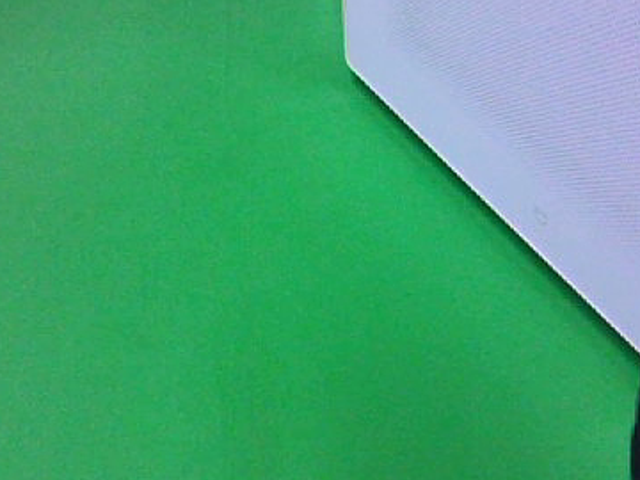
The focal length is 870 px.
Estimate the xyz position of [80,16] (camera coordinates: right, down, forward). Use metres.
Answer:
(-0.178, -0.166, 0.639)

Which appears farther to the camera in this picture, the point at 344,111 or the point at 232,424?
the point at 344,111

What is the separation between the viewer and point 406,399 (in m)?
0.416

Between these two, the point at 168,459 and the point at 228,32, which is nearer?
the point at 168,459

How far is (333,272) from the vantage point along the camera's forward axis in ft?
1.531

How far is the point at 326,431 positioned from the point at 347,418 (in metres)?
0.011

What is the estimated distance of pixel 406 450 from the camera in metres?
0.399

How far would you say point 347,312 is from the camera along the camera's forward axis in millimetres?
450

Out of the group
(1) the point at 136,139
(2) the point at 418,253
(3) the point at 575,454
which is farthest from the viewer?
(1) the point at 136,139

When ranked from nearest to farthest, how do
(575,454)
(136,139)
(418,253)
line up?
(575,454), (418,253), (136,139)

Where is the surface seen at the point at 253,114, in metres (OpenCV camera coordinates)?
(-0.042, -0.080, 0.554)

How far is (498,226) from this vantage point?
47.9cm

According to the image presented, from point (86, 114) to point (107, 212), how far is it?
9.2 centimetres

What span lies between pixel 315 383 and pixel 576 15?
204 mm

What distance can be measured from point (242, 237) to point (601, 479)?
217 mm

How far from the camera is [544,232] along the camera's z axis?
1.456 ft

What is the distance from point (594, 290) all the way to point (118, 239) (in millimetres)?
255

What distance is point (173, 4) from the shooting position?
64.0cm

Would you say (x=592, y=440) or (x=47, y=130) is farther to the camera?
(x=47, y=130)

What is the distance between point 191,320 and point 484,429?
154 millimetres

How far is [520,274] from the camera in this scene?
457mm

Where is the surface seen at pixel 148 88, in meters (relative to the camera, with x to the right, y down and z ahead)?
(-0.115, -0.102, 0.579)

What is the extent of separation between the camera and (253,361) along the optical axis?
435 millimetres
